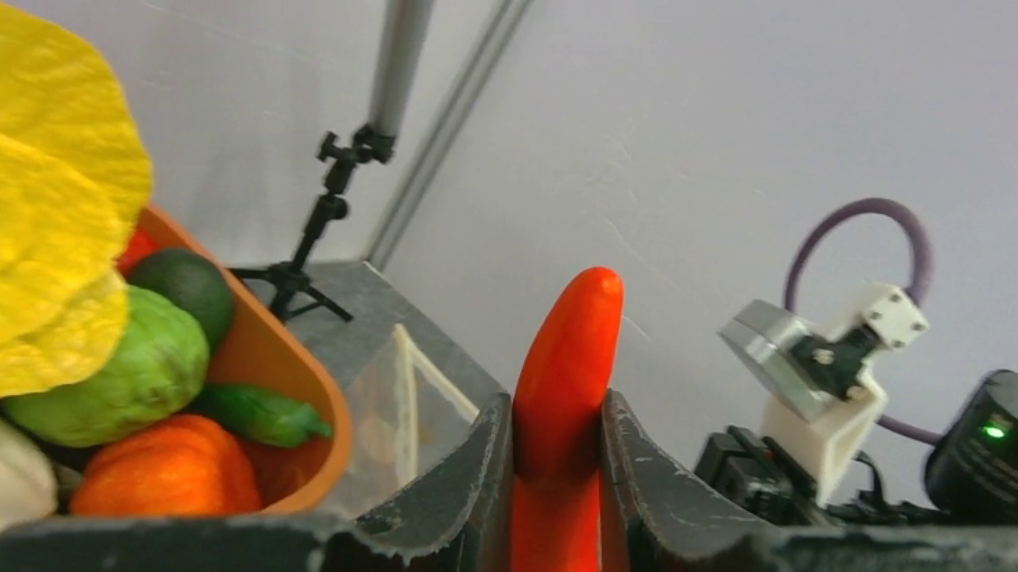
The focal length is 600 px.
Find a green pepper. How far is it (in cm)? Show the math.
Location: (262, 415)
Edge pixels: (253, 439), (270, 389)
Span in pixels = sqrt((270 - 253)**2 + (439 - 389)**2) = 53 px
Physical span ~ 2.7 cm
Distance = focal length * physical span / span in pixels = 600 * 2.7 / 53 = 30.6 cm
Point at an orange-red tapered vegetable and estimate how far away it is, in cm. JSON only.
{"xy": [563, 383], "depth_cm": 12.8}
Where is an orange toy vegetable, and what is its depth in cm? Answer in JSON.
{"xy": [172, 470], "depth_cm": 25.3}
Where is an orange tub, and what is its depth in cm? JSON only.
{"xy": [262, 358], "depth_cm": 33.8}
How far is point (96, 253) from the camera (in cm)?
22.5
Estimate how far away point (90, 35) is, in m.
0.429
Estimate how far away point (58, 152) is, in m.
0.226
